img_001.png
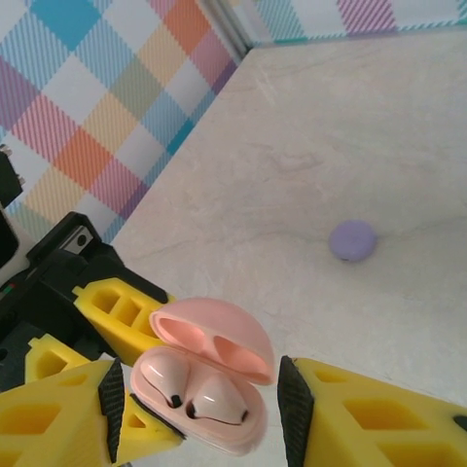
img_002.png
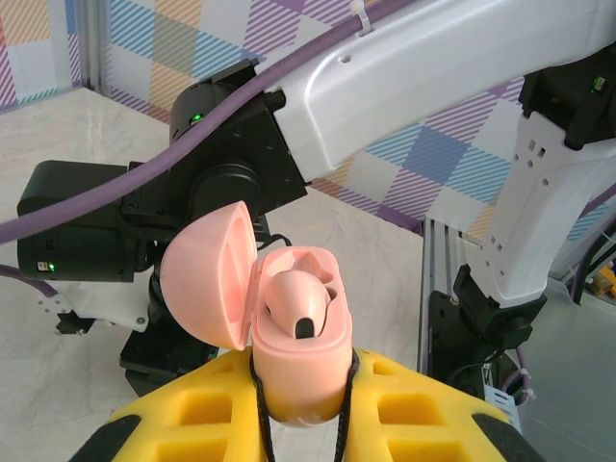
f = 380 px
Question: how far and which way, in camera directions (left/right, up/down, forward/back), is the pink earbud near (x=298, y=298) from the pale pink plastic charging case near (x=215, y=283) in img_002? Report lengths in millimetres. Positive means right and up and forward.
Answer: (17, -3, 0)

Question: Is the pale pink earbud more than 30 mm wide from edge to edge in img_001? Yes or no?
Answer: no

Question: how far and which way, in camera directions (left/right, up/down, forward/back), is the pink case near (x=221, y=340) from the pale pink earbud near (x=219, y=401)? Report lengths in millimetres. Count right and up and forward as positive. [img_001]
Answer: (1, 16, 8)

